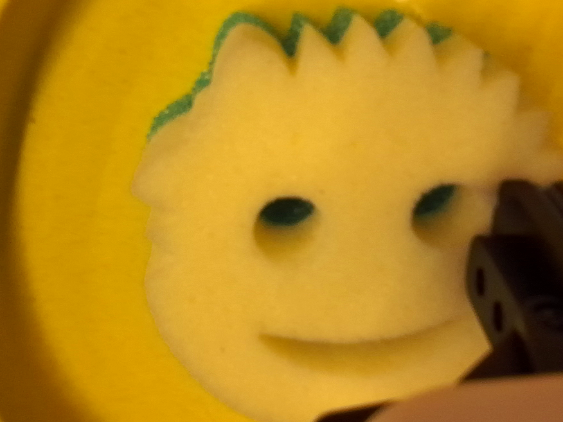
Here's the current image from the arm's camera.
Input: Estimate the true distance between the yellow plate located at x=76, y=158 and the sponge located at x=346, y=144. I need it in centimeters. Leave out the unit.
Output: 7.2
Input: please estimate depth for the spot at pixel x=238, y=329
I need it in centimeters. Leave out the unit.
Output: 16.0
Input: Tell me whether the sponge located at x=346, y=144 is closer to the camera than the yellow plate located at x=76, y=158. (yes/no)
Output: Yes
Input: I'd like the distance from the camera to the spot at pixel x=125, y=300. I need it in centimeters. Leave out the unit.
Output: 19.4
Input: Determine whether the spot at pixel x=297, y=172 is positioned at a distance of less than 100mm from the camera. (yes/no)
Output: No
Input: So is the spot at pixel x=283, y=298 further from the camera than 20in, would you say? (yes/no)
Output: No
